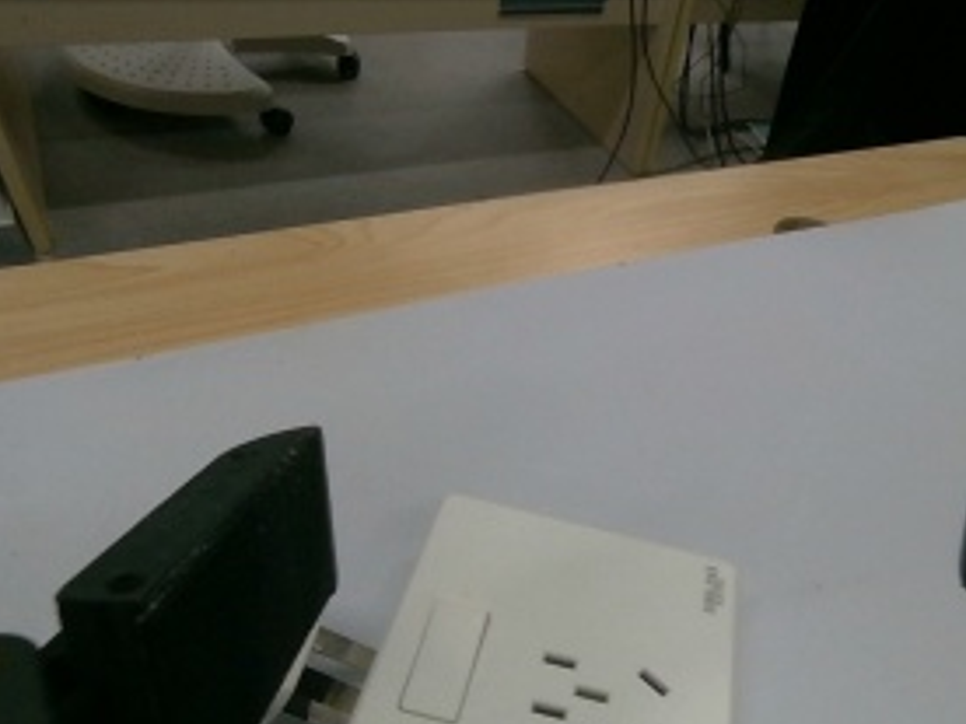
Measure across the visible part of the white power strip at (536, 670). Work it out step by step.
True size ≈ 8.6 cm
Edges: (374, 665), (728, 677)
Size in pixels = sqrt((728 - 374)^2 + (677 - 665)^2) = 354 px
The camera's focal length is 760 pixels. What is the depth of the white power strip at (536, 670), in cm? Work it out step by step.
Distance = focal length * true size / size in pixels = 760 * 8.6 / 354 = 18.5 cm
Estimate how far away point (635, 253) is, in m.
0.398
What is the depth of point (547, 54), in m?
1.904
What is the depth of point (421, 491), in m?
0.245
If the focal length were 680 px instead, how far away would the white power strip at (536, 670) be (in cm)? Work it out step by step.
Distance = focal length * true size / size in pixels = 680 * 8.6 / 354 = 16.5 cm
